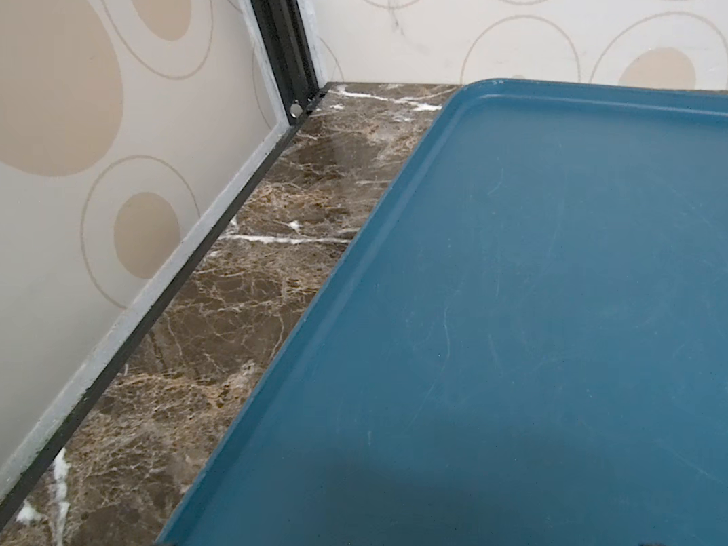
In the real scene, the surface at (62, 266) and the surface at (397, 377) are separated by 21.6cm, point to point.
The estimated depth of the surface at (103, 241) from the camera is 31.4cm.
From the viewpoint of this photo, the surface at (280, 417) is 20.7cm away.
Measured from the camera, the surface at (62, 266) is 29.0cm away.
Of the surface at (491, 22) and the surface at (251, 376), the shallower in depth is the surface at (251, 376).
